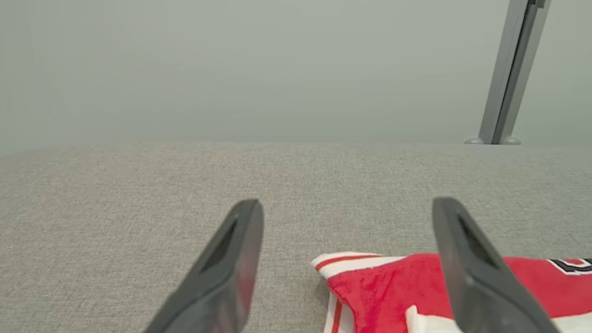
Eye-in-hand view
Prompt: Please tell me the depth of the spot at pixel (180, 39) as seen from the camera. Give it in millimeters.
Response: 705 mm

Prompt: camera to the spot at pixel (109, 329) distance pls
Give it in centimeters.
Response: 24.7 cm

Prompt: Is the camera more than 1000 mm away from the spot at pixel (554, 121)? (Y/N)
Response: N

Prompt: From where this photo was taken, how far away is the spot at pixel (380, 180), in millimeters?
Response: 376 mm

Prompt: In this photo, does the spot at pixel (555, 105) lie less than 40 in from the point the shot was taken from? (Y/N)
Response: Y

